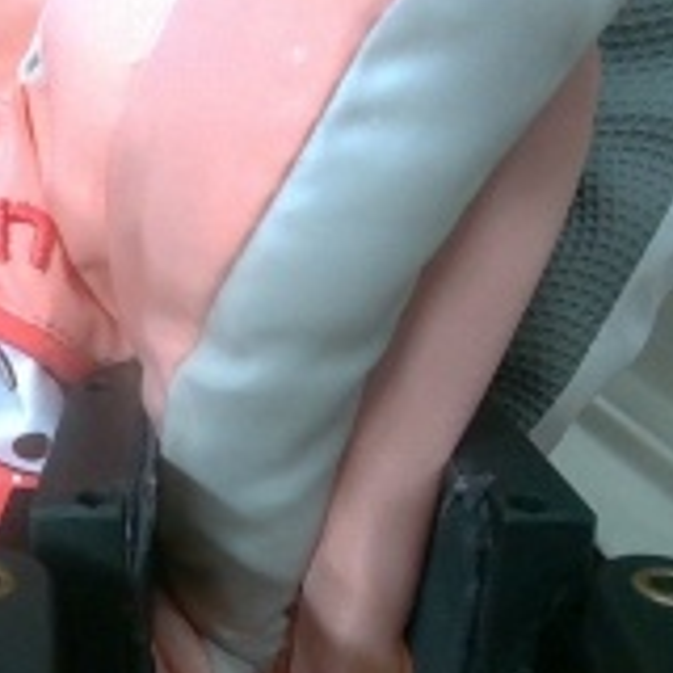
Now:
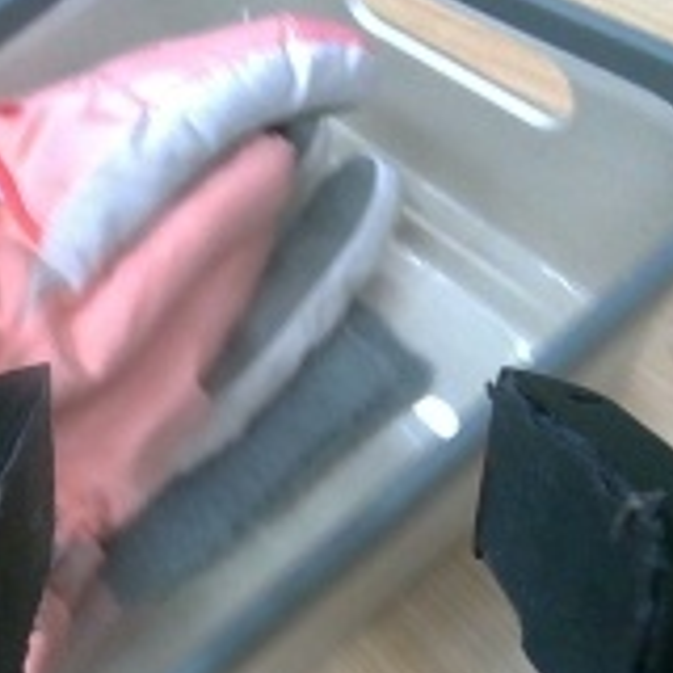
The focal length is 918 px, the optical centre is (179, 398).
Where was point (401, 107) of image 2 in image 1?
hidden
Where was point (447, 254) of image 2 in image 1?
[663, 463]
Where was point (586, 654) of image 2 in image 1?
on the gripper
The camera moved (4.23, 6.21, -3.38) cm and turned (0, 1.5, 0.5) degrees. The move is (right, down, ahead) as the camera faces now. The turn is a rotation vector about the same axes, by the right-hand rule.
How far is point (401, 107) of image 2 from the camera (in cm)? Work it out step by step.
Same point in image 1: hidden, so can't triangulate
Depth ≈ 28.7 cm
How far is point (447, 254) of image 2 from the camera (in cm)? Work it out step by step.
Same point in image 1: (663, 463)
Lens distortion: small
Corrected for the turn = (663, 463) rotated by (0, -1.5, -0.5) degrees = (633, 458)
Shift in y = 458 − 254 = 204 px
Pixels from centre = 458 − 398 = 60 px
Depth = (focal length × move down − pixels from centre × move ahead) ÷ shift = (918 × 6.21 − 60 × (-3.38)) ÷ 204 = (5700.78 − (-202.8)) ÷ 204 = 5903.58 ÷ 204 = 28.9 cm
